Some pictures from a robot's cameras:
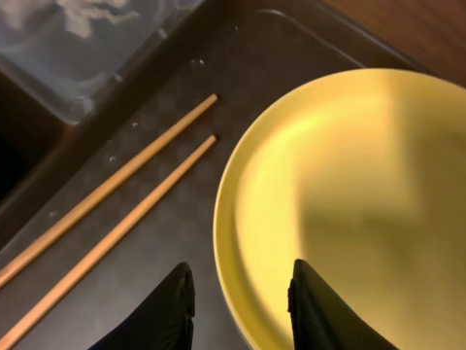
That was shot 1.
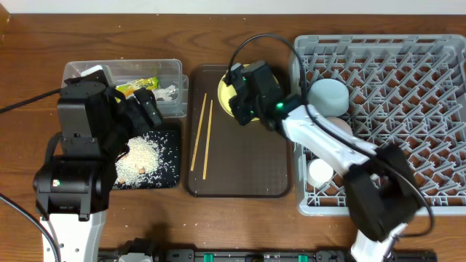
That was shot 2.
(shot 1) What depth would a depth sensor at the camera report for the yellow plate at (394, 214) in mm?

about 184 millimeters

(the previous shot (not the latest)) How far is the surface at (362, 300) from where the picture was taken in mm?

about 175 millimeters

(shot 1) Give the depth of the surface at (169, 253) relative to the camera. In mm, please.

about 190 millimeters

